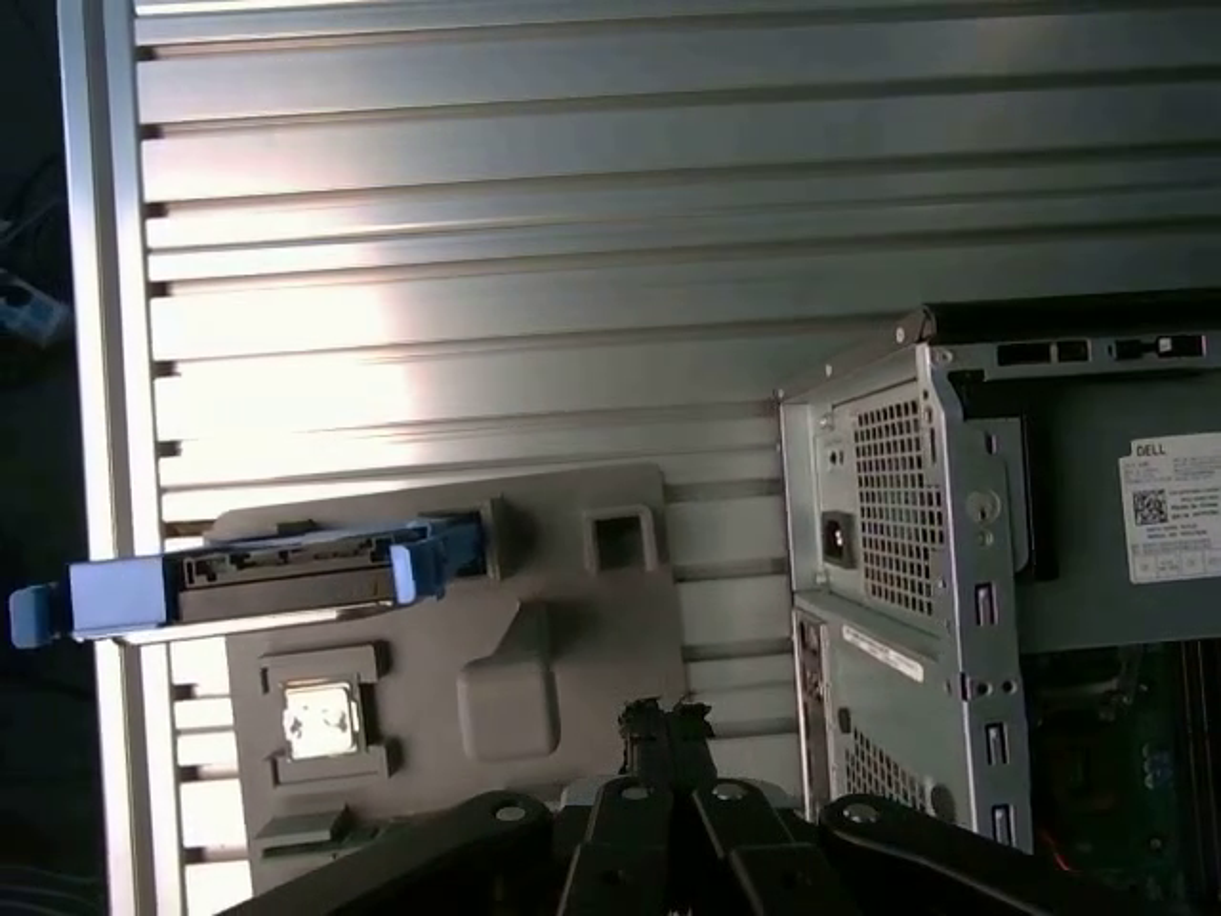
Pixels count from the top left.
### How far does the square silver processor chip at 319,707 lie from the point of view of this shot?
Around 14 inches.

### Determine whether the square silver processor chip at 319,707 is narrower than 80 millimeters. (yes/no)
yes

